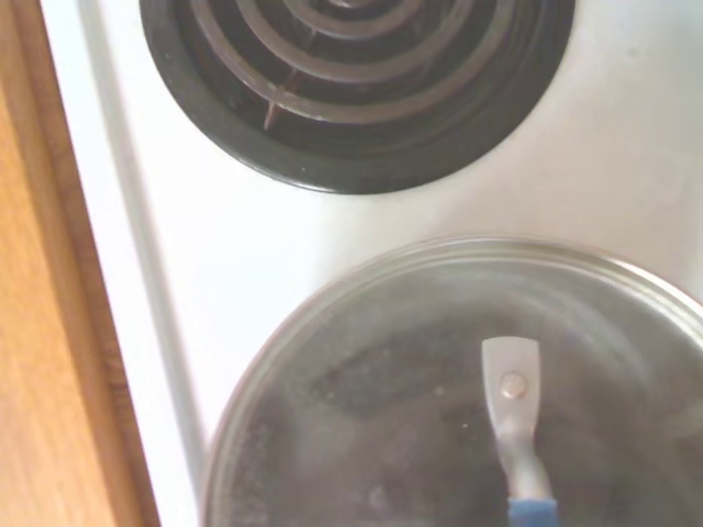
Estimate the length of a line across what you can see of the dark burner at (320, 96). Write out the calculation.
Actual size ~ 16.0 cm
Opposite edges: (175, 96), (539, 96)
Apparent size = 539 - 175 = 364 px
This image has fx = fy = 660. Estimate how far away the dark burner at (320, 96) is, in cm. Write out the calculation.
Depth = focal length * actual size / apparent size = 660 * 16.0 / 364 = 29.0 cm
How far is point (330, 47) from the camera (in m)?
0.28
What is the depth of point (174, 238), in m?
0.29
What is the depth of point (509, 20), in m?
0.28
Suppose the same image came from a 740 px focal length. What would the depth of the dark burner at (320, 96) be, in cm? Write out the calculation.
Depth = focal length * actual size / apparent size = 740 * 16.0 / 364 = 32.5 cm
